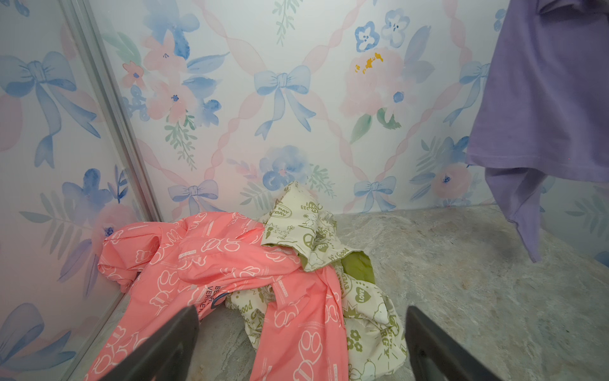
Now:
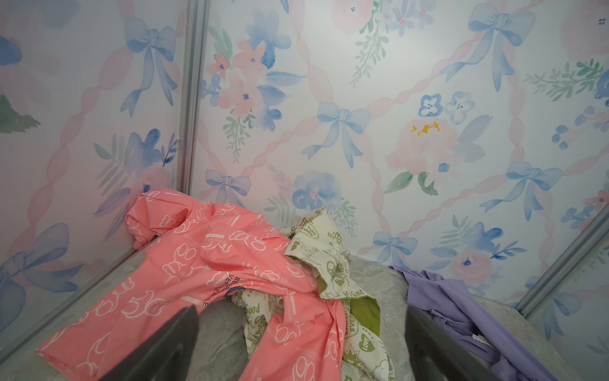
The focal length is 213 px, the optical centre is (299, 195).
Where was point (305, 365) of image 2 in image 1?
[309, 337]
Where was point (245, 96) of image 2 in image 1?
[175, 98]
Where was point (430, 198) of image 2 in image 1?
[395, 132]
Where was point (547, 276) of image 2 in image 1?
hidden
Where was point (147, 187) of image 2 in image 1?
[109, 230]
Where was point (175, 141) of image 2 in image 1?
[121, 172]
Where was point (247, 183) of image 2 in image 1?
[213, 185]
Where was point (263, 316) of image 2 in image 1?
[257, 310]
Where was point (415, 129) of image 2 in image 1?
[358, 68]
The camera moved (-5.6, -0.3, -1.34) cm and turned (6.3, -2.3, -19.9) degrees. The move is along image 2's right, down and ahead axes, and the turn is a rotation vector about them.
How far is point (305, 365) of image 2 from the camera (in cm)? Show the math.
Same point in image 1: (309, 337)
Lens distortion: small, but non-square pixels can throw off triangulation
Depth by eye ~ 31.4 cm
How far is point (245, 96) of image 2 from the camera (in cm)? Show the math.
Same point in image 1: (175, 98)
Lens distortion: small, but non-square pixels can throw off triangulation
Depth by eye ~ 57.7 cm
